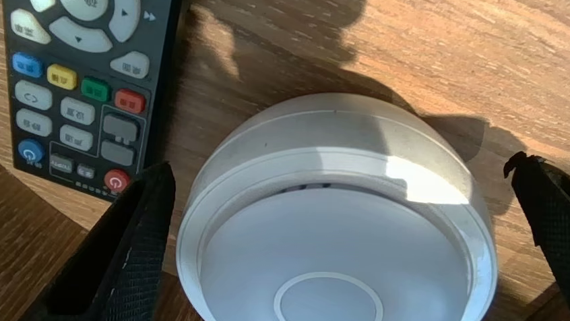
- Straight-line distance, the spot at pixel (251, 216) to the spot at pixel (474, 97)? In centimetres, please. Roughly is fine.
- ~9 cm
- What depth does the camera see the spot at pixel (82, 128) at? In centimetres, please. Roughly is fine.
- The depth is 14 cm.
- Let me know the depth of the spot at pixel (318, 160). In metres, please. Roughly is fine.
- Roughly 0.10 m.
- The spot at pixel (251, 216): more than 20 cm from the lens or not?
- no
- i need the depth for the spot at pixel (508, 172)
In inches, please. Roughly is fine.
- Roughly 6 in from the viewpoint.
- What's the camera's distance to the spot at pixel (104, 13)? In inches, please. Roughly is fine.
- It's about 5 in away.
